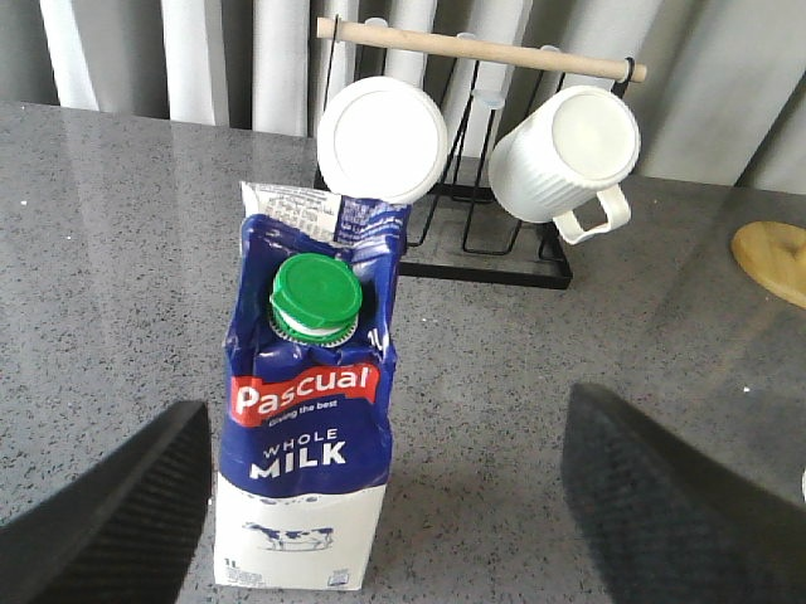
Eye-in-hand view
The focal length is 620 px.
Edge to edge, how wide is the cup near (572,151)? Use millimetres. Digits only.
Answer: 111
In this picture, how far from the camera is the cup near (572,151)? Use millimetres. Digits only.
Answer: 423
